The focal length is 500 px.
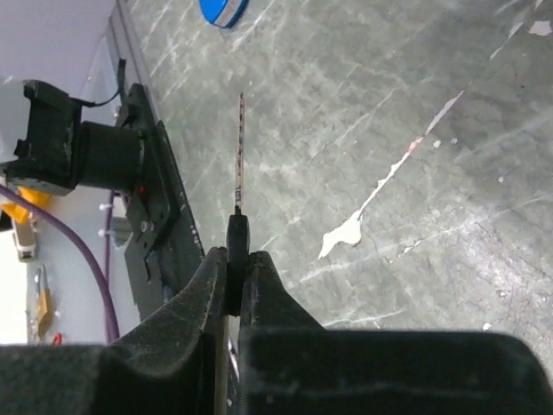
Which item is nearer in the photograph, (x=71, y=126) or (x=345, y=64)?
(x=345, y=64)

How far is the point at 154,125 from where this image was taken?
0.497m

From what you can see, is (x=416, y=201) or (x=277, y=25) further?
(x=277, y=25)

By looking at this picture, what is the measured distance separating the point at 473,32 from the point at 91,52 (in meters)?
0.624

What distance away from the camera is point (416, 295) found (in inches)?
8.88

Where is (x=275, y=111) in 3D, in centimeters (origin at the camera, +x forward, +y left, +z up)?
(33.3, 0.1, 6.5)

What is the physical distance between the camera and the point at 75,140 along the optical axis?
0.439 m

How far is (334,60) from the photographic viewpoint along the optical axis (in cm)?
29.1

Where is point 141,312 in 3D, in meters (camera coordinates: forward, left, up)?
(0.463, 0.127, -0.098)

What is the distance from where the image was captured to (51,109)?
16.31 inches

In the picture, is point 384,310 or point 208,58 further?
point 208,58

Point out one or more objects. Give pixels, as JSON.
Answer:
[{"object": "key", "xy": [239, 161]}]

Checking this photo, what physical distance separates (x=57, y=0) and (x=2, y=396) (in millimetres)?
721

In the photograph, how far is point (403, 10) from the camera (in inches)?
9.89

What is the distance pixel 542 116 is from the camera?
189 mm

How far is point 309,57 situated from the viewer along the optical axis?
31.0cm

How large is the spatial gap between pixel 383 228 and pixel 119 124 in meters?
0.386

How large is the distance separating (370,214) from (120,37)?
50.4 centimetres
